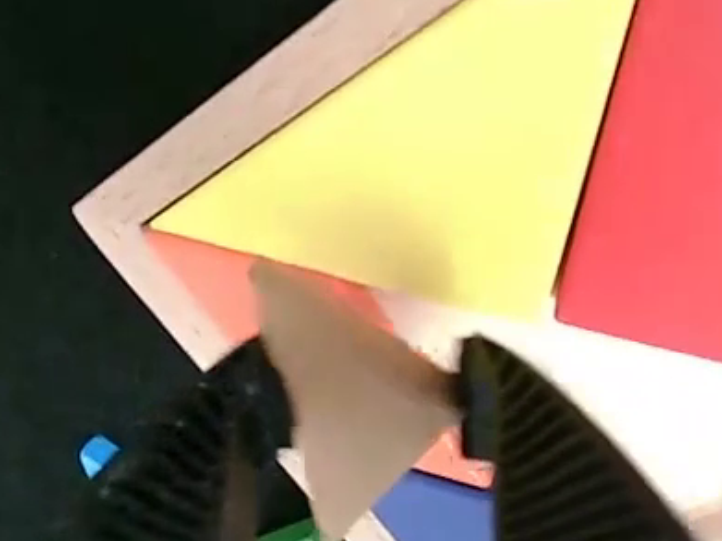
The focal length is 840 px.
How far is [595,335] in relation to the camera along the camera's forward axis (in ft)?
0.479

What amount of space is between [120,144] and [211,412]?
0.058 m

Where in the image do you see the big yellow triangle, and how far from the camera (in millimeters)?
(431, 154), 129 millimeters

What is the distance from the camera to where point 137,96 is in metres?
0.141

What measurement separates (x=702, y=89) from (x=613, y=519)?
6.2 centimetres

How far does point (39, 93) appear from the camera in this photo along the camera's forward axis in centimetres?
14.4

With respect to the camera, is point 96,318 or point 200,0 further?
point 96,318

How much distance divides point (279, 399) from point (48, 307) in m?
0.070

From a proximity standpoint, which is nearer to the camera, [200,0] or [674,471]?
[200,0]

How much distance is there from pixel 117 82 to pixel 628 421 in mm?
108

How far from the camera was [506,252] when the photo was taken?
0.135 m

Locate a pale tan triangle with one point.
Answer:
(348, 403)

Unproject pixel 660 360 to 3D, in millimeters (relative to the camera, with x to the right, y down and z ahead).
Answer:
(52, 16, 146)

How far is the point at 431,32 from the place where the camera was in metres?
0.120

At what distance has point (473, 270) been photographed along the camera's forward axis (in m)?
0.138

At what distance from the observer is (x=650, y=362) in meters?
0.147

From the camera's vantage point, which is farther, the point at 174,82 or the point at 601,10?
the point at 174,82

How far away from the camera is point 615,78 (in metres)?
0.119

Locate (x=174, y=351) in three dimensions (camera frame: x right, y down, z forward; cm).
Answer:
(-3.7, 1.6, 16.6)
